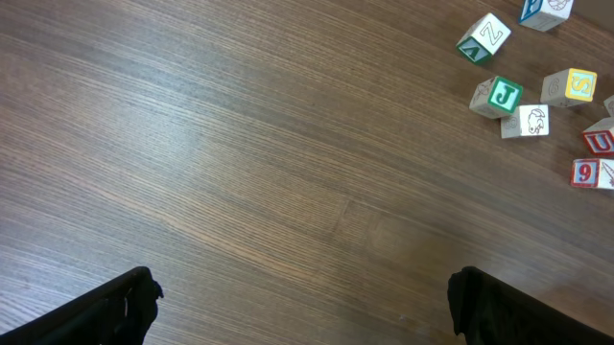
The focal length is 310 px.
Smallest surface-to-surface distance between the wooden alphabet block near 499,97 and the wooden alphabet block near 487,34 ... 2.1 cm
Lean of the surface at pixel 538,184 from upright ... 90°
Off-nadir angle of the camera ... 4°
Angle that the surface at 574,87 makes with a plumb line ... 89°
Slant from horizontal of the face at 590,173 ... 88°
